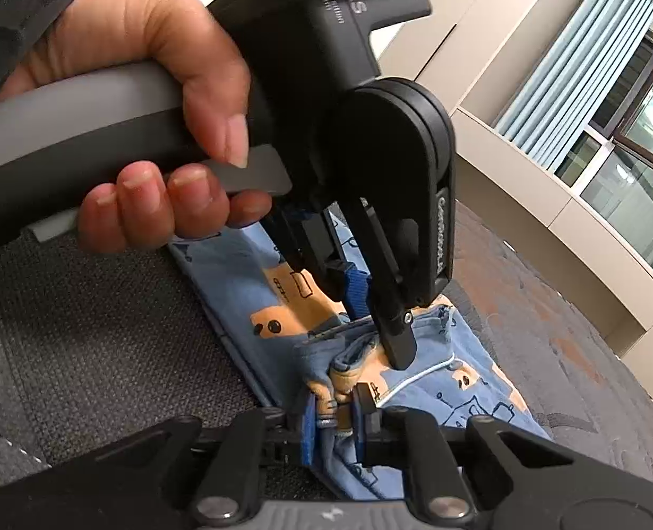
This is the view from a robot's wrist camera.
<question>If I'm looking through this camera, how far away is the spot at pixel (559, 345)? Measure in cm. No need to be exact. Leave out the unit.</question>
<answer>57</answer>
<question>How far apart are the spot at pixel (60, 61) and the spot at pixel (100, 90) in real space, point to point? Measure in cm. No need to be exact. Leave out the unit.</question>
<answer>2</answer>
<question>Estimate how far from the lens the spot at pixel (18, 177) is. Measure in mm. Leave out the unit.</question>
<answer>85</answer>
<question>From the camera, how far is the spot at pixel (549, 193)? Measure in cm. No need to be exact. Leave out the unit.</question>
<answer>149</answer>
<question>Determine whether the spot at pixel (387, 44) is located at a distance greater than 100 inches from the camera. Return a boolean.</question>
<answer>False</answer>
